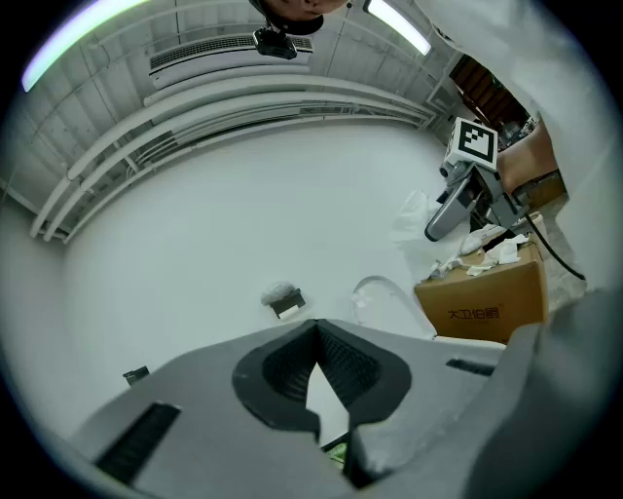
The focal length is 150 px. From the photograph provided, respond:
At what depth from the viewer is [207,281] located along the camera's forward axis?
2.371 feet

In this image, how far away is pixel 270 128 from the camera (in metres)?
1.118

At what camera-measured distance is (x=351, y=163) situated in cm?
123.3

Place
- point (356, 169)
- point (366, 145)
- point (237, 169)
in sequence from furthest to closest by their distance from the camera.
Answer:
point (366, 145) > point (356, 169) > point (237, 169)

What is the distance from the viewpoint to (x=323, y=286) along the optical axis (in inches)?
33.39

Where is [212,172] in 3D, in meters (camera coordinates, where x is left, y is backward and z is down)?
(0.777, -0.931, -0.572)

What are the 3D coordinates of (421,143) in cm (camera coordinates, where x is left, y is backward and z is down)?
(-187.4, -188.0, -179.0)

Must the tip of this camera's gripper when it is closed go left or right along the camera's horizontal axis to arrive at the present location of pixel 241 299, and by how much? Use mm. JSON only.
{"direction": "left", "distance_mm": 402}

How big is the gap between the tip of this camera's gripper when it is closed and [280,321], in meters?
0.750

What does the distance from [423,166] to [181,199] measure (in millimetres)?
2710

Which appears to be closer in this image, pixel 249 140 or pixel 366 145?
pixel 249 140

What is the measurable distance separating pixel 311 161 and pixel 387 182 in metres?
0.745

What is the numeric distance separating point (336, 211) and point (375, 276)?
0.511m

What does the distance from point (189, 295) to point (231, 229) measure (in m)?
0.469

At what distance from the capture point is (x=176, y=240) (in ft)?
2.436

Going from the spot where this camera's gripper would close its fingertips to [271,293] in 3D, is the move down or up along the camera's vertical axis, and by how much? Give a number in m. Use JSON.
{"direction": "down", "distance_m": 0.172}

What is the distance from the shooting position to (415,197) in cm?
17.1

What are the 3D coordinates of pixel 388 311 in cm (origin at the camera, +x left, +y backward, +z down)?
(-41.9, -72.8, 35.8)

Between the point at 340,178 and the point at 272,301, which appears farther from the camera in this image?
the point at 340,178

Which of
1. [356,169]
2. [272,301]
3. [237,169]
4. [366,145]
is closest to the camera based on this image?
[272,301]

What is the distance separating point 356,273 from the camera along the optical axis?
911mm

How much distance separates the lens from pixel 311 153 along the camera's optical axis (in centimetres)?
117.2

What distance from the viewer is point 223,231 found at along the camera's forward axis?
82.4cm

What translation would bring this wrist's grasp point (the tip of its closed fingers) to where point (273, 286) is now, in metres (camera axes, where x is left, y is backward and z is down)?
(0.217, -0.620, 0.148)

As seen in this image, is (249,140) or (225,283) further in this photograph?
(249,140)

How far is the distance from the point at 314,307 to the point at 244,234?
1.977ft

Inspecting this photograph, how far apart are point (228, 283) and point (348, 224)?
847 mm
